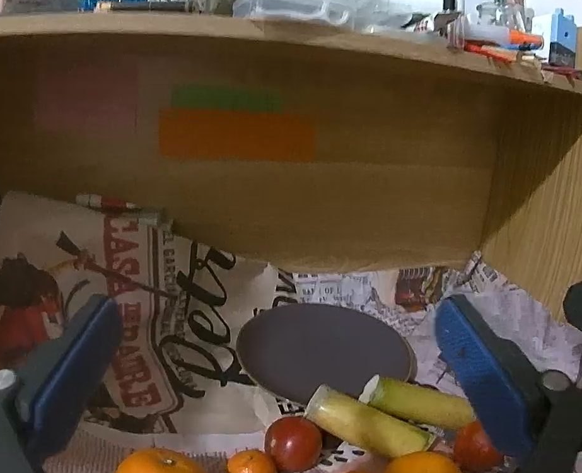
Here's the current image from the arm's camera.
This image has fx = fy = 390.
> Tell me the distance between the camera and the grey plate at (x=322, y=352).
17.2 inches
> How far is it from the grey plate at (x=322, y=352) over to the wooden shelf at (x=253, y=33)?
13.5 inches
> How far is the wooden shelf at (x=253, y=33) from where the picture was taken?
9.7 inches
